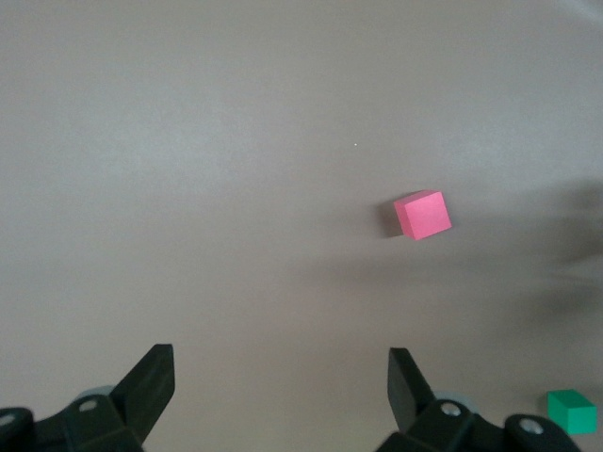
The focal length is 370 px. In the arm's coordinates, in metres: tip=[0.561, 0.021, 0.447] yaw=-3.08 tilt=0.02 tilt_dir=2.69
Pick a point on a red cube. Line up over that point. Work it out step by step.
Red cube: at (421, 216)
Spot straight below the gripper: (292, 240)
Offset right in the picture ≈ 0.198 m
Offset up in the picture ≈ 0.039 m
Picture right, in the arm's axes = (cos(yaw), sin(yaw)) = (cos(-3.08), sin(-3.08)) = (-0.998, -0.062)
Picture up, in the arm's axes = (-sin(yaw), cos(yaw)) = (0.062, -0.998)
Move = offset right * picture right + offset up * picture up = 0.198 * (-0.998, -0.062) + 0.039 * (0.062, -0.998) = (-0.195, -0.051) m
Goal = tip + move = (0.561, 0.021) + (-0.195, -0.051) = (0.366, -0.030) m
Distance to move = sqrt((-0.195)^2 + (-0.051)^2) = 0.202 m
Lined up already (within 0.02 m)? 0.202 >= 0.02, so no
